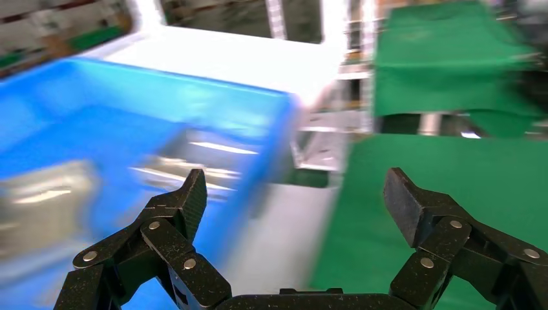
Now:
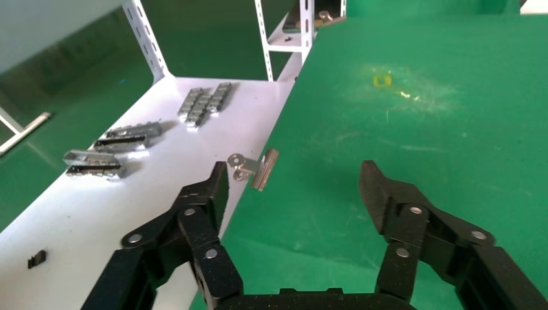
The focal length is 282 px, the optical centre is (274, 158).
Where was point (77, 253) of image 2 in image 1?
out of view
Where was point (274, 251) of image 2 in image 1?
out of view
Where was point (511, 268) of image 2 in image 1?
on the gripper
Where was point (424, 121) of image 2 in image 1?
hidden
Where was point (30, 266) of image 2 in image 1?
out of view
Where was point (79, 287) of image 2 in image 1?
out of view
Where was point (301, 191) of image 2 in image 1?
out of view
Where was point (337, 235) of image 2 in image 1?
out of view
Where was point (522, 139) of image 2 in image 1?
out of view
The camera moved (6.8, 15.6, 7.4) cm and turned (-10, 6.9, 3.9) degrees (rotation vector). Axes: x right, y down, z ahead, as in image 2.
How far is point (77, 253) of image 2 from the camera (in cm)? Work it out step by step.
In image 1: out of view, so can't triangulate
Depth ≈ 46.0 cm
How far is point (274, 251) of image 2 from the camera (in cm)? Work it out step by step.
In image 1: out of view, so can't triangulate
Depth ≈ 31.4 cm
